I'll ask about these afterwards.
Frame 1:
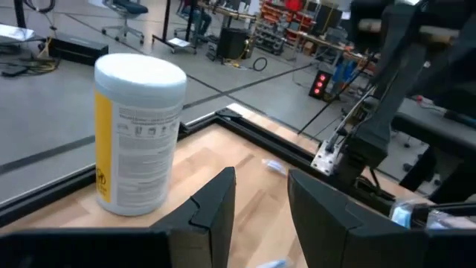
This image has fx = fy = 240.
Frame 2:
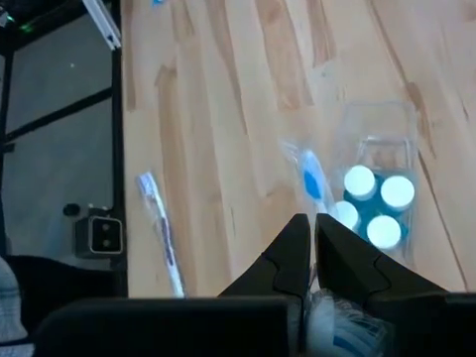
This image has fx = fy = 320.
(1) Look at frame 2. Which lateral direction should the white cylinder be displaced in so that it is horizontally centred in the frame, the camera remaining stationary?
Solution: left
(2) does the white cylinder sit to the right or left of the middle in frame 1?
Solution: left
